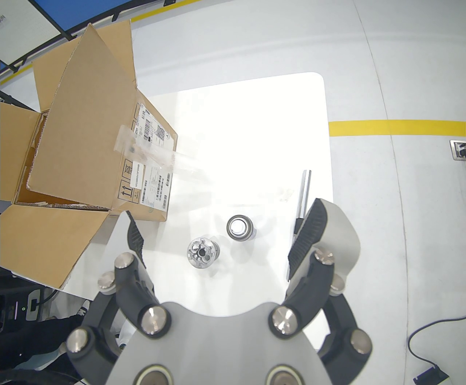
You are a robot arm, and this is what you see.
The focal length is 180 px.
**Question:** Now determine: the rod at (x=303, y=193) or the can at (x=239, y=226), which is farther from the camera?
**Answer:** rod

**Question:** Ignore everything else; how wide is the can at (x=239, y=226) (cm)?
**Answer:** 4.2

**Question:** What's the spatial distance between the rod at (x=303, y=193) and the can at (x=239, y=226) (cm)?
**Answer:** 17.1

